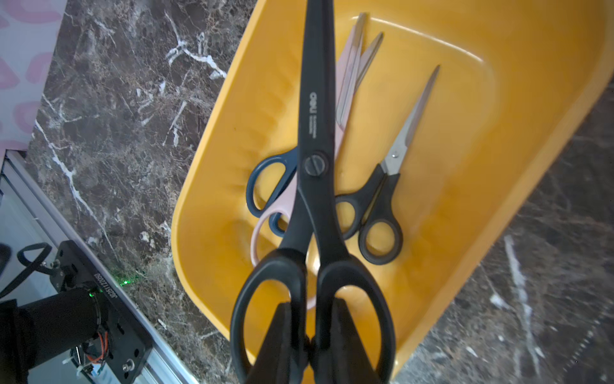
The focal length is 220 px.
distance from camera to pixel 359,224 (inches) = 7
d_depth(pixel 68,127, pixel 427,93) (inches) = 6
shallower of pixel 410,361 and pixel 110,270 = pixel 410,361
